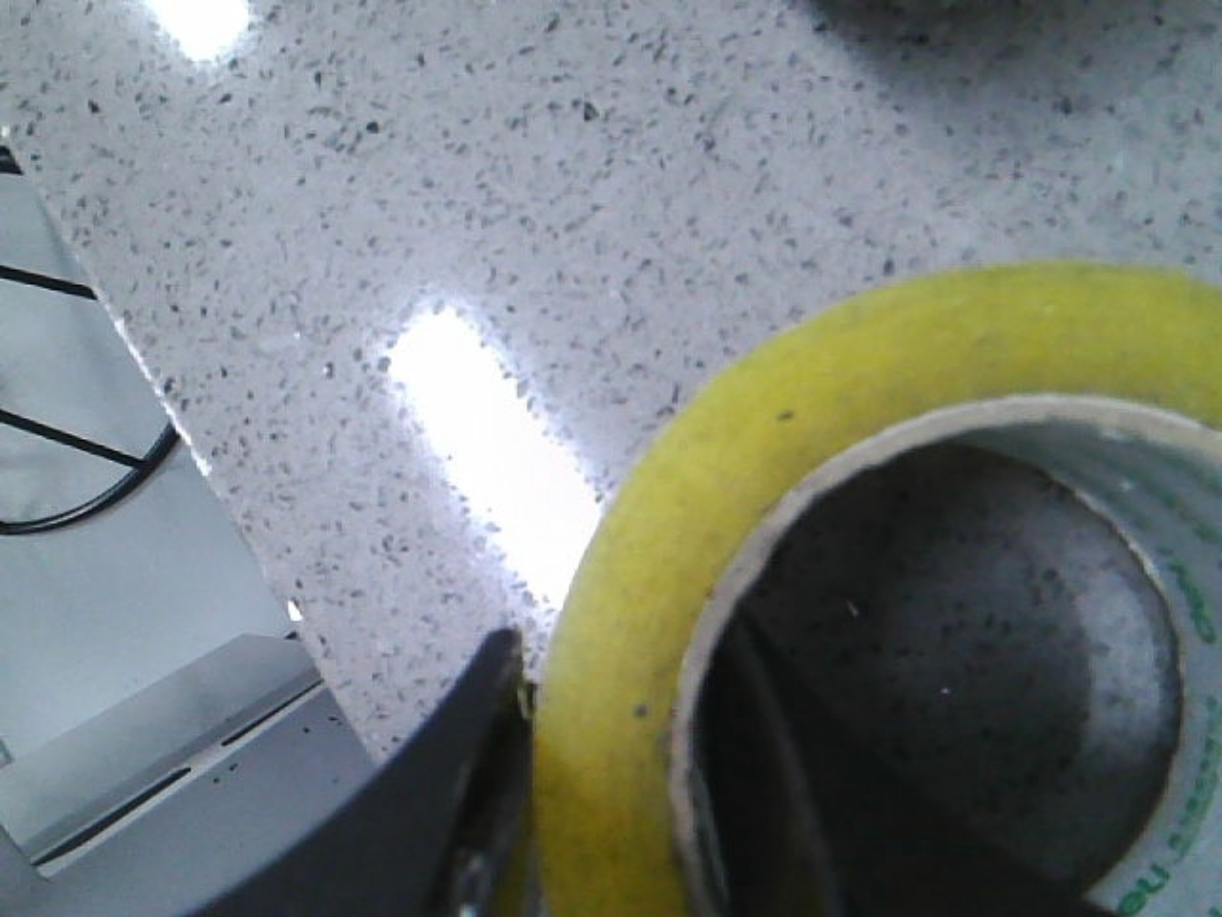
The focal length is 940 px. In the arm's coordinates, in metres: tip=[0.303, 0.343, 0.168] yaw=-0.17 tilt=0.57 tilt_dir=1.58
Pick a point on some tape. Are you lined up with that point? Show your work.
Tape: at (1066, 367)
Where the gripper would land: (628, 694)
Gap right in the image ≈ 0.052 m
Gap up in the image ≈ 0.036 m
Image right, in the arm's axes = (cos(yaw), sin(yaw)) = (cos(-0.17), sin(-0.17)) = (0.986, -0.169)
Image up, in the arm's axes = (-sin(yaw), cos(yaw)) = (0.169, 0.986)
Move = gap right · image right + gap up · image up = 0.052 · (0.986, -0.169) + 0.036 · (0.169, 0.986) = (0.057, 0.027) m
Target = tip + move = (0.303, 0.343) + (0.057, 0.027) = (0.360, 0.370) m
Length of the move = √(0.057² + 0.027²) = 0.063 m
Lined up (within 0.02 m)? 0.063 ≥ 0.02, so no
